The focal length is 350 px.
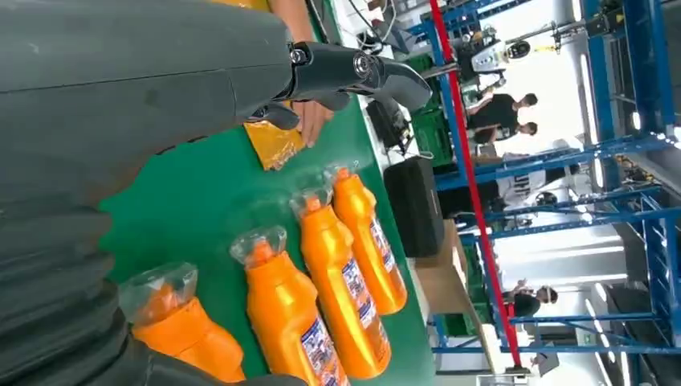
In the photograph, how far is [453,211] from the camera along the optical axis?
296.5 cm
